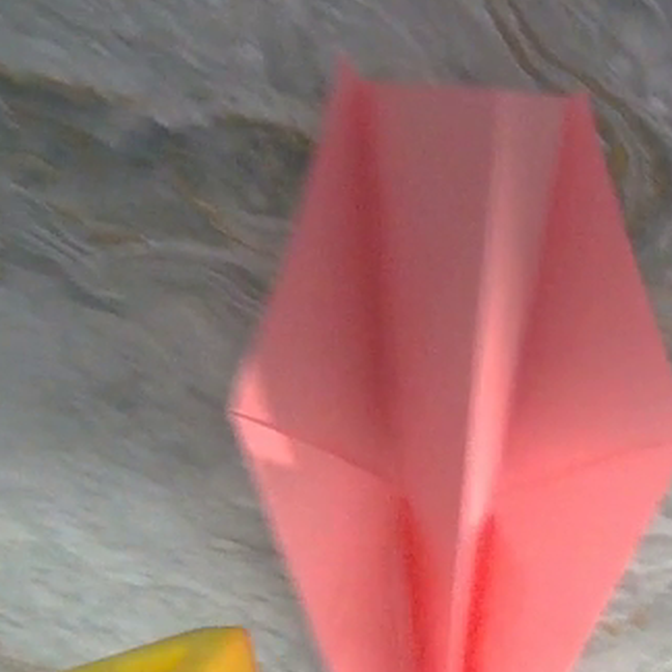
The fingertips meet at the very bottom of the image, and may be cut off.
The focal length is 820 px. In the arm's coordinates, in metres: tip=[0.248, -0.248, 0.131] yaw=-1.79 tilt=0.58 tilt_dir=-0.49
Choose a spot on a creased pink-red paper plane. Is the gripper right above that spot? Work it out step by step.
Creased pink-red paper plane: at (384, 444)
Spot straight below the gripper: (388, 556)
Error right in the picture ≈ -0.001 m
Error up in the picture ≈ 0.026 m
Picture right, in the arm's axes = (cos(yaw), sin(yaw)) = (cos(-1.79), sin(-1.79)) = (-0.217, -0.976)
Picture up, in the arm's axes = (-sin(yaw), cos(yaw)) = (0.976, -0.217)
Move = error right × picture right + error up × picture up = -0.001 × (-0.217, -0.976) + 0.026 × (0.976, -0.217) = (0.026, -0.005) m
Target = tip + move = (0.248, -0.248) + (0.026, -0.005) = (0.274, -0.253) m
Length of the move = √(0.026² + (-0.005)²) = 0.026 m
Lined up (within 0.02 m)? 0.026 ≥ 0.02, so no
